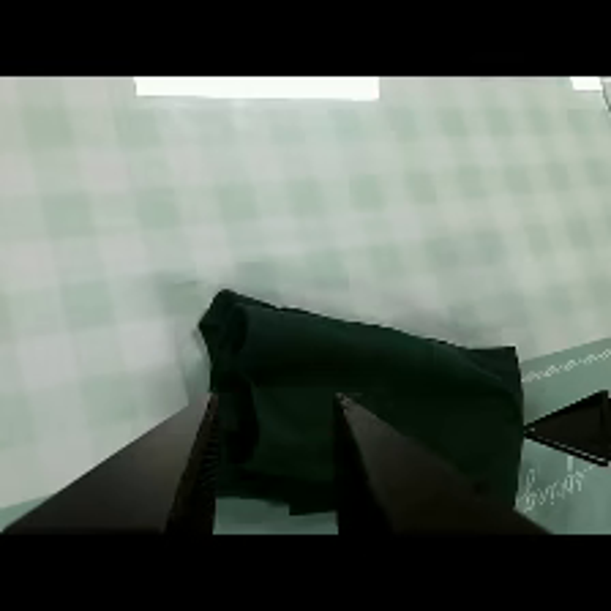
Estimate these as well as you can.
Give me the depth of the spot at pixel 505,492. (in cm)
Answer:
65.3 cm
Estimate depth: the spot at pixel 186,148. (in cm)
Answer:
60.0 cm
Is it the case that the spot at pixel 162,162 is closer to the camera than the spot at pixel 505,129? Write 1 for yes and 0 for no.
Answer:
1
How much extra depth does the spot at pixel 394,129 have over the spot at pixel 230,175? (in cm)
Answer:
11.5 cm
Q: distance between the spot at pixel 162,162 and the spot at pixel 186,148? (in cm)
Answer:
2.9 cm
How much distance separates the camera from the spot at pixel 184,238? (in cm)
Answer:
57.6 cm
Distance, the spot at pixel 505,492 to the spot at pixel 184,238? (in cm)
Answer:
40.1 cm
